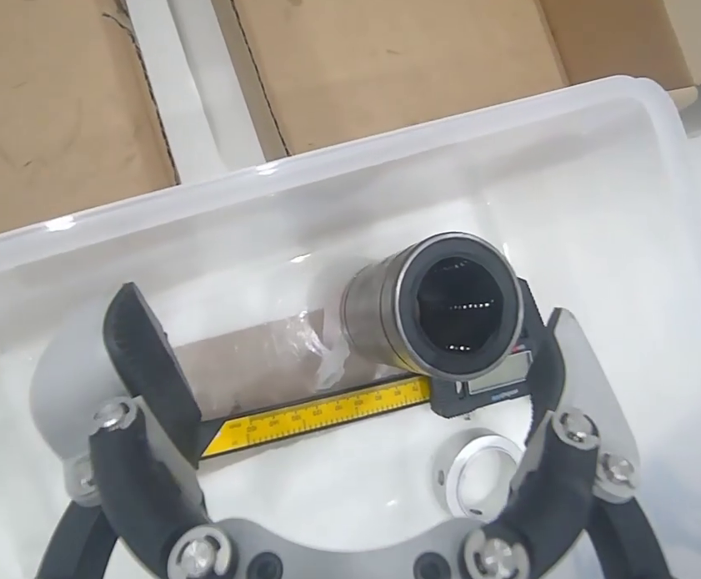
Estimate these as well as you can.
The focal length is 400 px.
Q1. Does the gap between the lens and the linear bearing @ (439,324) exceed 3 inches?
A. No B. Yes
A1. B.

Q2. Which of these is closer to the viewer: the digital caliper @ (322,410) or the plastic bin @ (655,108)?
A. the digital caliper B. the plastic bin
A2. B.

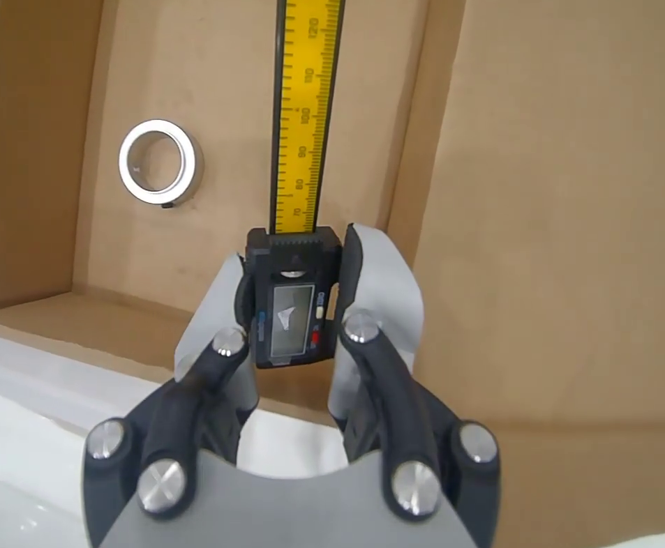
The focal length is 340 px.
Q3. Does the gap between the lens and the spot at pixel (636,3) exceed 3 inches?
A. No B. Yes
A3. B.

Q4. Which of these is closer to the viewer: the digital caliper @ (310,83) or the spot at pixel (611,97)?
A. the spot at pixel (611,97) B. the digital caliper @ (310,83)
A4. B.

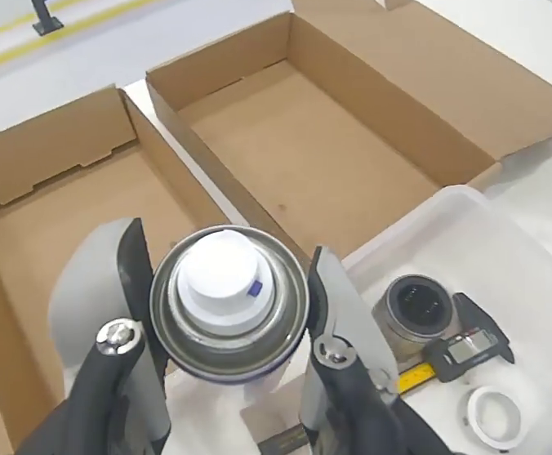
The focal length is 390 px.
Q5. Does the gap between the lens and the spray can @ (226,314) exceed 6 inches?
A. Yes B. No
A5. B.

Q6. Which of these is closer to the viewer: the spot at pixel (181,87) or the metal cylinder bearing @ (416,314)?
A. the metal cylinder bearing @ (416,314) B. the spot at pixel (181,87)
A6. A.

